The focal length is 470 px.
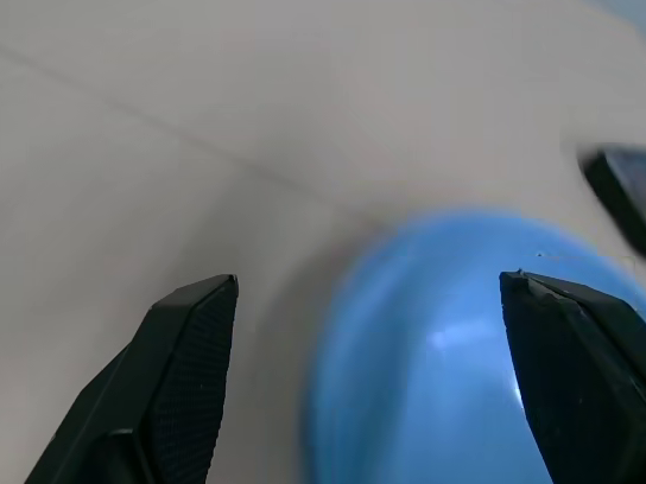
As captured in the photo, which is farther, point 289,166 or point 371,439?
point 289,166

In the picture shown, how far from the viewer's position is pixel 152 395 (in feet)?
0.20

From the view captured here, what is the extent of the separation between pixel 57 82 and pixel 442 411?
20.1 centimetres

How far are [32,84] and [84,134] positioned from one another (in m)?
0.03

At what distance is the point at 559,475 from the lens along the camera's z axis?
74 mm

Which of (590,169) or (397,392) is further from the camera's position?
(590,169)

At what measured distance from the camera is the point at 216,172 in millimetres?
200

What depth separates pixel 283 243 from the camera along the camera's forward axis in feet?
0.62

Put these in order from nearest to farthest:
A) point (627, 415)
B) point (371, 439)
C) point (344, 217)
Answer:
point (627, 415) → point (371, 439) → point (344, 217)

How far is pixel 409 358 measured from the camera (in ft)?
0.53

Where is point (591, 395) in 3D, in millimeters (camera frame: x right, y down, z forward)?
(38, 22, 66)

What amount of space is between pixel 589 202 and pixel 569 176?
2.2cm

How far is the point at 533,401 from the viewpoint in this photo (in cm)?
8.5

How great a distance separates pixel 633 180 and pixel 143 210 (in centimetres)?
31.3

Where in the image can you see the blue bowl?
(492,368)

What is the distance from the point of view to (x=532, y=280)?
8.9 cm

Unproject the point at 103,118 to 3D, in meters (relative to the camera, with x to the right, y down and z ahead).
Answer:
(-0.092, -0.052, 0.195)

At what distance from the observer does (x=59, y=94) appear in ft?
0.63
